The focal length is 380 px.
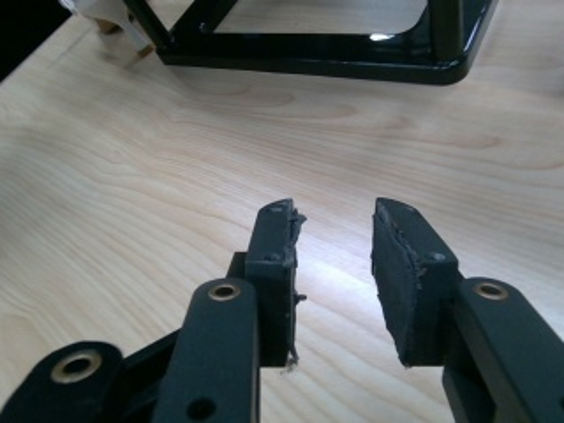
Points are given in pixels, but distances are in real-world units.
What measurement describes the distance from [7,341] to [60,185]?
123mm

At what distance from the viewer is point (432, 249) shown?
0.249ft

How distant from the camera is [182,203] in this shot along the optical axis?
253 millimetres

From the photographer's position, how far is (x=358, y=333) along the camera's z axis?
167mm

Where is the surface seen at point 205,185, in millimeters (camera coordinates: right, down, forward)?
(-49, -17, 253)

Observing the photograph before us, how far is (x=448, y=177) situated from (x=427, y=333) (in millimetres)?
129

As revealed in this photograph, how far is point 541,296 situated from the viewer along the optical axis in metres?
0.14

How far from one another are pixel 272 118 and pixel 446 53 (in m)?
0.11

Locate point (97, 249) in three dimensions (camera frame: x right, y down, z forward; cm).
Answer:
(-12.3, 2.5, 26.3)

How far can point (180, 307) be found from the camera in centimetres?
21.2

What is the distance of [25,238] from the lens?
0.992 ft

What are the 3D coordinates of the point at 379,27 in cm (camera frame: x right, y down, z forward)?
(6.9, -12.9, 26.5)

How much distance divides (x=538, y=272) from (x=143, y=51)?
38.4 centimetres

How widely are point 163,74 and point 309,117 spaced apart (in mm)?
170

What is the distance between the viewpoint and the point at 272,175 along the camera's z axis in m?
0.23

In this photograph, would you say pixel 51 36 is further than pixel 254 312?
Yes

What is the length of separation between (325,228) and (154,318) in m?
0.11

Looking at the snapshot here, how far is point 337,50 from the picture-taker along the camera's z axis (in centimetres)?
25.3

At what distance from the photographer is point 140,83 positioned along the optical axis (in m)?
0.36

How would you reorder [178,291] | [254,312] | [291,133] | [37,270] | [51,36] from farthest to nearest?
[51,36], [37,270], [291,133], [178,291], [254,312]

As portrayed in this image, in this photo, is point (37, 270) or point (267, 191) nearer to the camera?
point (267, 191)

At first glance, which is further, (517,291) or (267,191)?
(267,191)

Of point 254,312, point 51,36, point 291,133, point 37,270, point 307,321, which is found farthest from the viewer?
point 51,36
